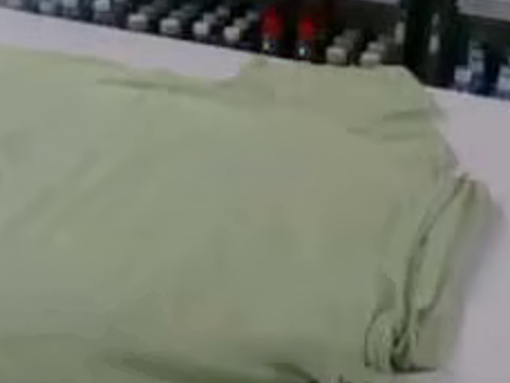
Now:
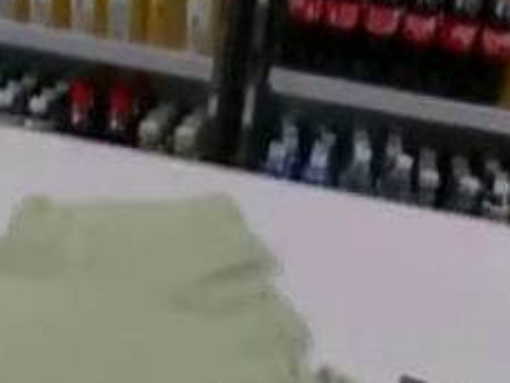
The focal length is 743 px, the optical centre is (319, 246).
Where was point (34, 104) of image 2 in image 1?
[228, 33]
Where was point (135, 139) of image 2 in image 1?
[322, 61]
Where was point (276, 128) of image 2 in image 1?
[461, 53]
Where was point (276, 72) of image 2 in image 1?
out of view
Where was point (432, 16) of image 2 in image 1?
out of view
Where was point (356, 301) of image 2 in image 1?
out of view
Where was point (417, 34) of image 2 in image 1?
out of view
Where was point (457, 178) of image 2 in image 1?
out of view
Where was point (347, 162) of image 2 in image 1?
out of view
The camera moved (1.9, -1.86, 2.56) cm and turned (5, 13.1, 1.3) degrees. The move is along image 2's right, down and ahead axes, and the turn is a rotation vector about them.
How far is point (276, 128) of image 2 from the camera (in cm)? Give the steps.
Match in image 1: (461, 53)
Lens distortion: small
With the camera's turn undone = (461, 53) rotated by (-5, -13.1, -1.3) degrees = (285, 122)
Parallax in x = 285 - 276 = 9 px, too small to triangulate
Depth by eye ≈ 158.1 cm
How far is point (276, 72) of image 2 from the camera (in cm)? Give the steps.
Match in image 1: out of view, so can't triangulate
Depth by eye ≈ 134.0 cm
